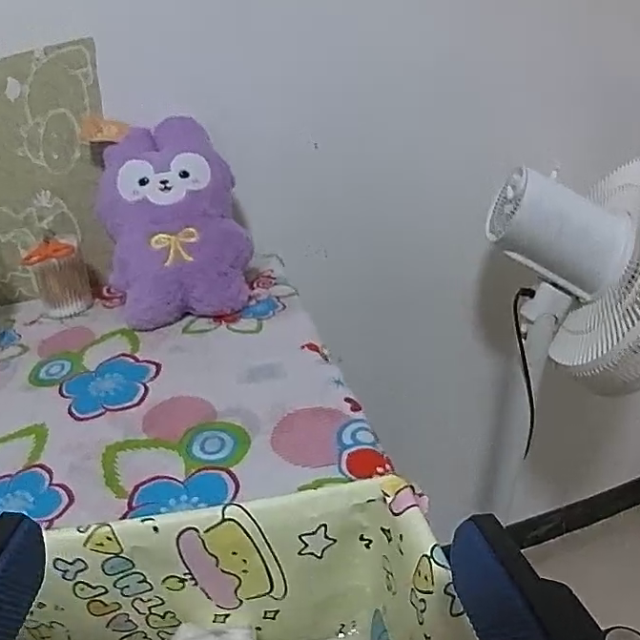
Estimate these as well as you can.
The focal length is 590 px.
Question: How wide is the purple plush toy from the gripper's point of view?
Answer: 13 cm

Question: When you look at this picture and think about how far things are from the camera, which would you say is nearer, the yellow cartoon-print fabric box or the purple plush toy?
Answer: the yellow cartoon-print fabric box

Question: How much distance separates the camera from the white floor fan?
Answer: 55 cm

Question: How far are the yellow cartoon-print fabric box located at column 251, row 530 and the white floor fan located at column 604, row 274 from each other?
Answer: 54 cm

